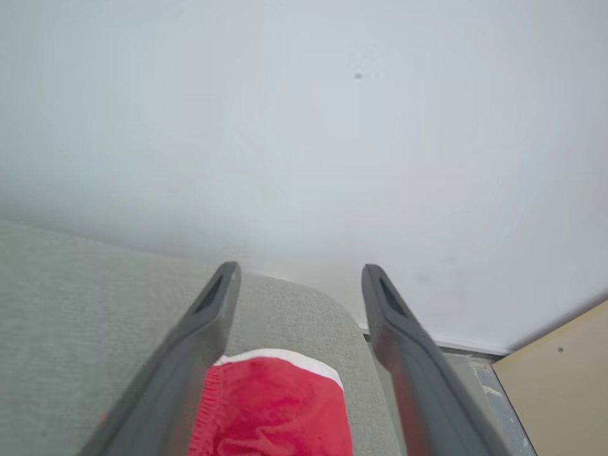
Determine whether point column 330, row 140 is positioned at a distance of less than 60 centimetres from the camera.
A: No
B: Yes
-> B: Yes
Point column 346, row 86 from point column 285, row 246, distance?
A: 48.0 centimetres
B: 24.6 centimetres
-> B: 24.6 centimetres
I want to know how far point column 44, row 283 is from the camera.
A: 26.5 centimetres
B: 48.9 centimetres
-> A: 26.5 centimetres
What's the z-distance of point column 6, row 427 from the camera?
A: 18.4 centimetres
B: 1.8 centimetres
C: 4.0 centimetres
D: 8.5 centimetres
-> A: 18.4 centimetres
Work out which of point column 44, row 166 and point column 394, row 196 is closer to the camera.
A: point column 394, row 196
B: point column 44, row 166
-> B: point column 44, row 166
Guess how far point column 346, row 86 is from the lens.
A: 13.1 centimetres
B: 21.0 centimetres
C: 33.8 centimetres
D: 54.4 centimetres
-> C: 33.8 centimetres
depth of point column 285, row 246
A: 48.6 centimetres
B: 27.7 centimetres
C: 85.1 centimetres
-> A: 48.6 centimetres
Could you tell me how far apart point column 44, row 283 and point column 44, row 166 really are?
A: 8.5 centimetres
B: 30.7 centimetres
C: 16.1 centimetres
-> C: 16.1 centimetres
